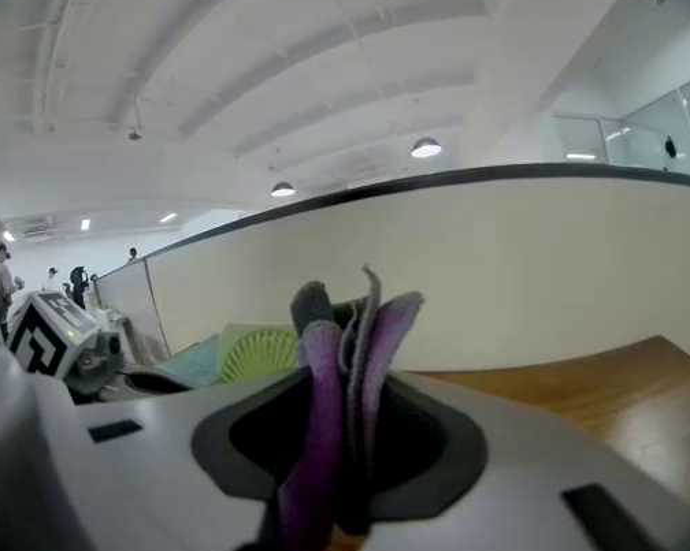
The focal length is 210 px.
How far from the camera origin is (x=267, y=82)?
2350mm

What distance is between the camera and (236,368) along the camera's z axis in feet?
0.513

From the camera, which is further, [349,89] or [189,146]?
[189,146]

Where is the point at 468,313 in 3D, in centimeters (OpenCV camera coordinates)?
(15.8, 5.0, 23.9)

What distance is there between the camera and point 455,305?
0.243 meters

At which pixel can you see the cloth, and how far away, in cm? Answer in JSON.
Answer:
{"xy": [336, 380], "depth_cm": 9.2}

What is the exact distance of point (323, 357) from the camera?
9.9 centimetres

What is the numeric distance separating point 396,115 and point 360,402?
4674 mm

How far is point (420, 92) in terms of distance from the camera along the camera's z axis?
8.908 feet

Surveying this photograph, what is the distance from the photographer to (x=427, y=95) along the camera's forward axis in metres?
2.761

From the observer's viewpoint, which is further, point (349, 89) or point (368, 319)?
point (349, 89)

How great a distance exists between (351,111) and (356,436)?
174.16 inches

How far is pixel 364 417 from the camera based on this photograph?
8.4cm

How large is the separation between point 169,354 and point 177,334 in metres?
0.187

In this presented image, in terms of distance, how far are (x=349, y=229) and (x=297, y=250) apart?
3.51 inches

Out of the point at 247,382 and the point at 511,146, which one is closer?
the point at 247,382

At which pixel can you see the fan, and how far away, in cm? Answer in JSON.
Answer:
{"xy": [258, 350], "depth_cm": 15.3}

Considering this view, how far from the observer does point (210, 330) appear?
437 mm

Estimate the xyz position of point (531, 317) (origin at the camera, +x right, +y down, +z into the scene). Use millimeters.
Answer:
(240, 57, 210)
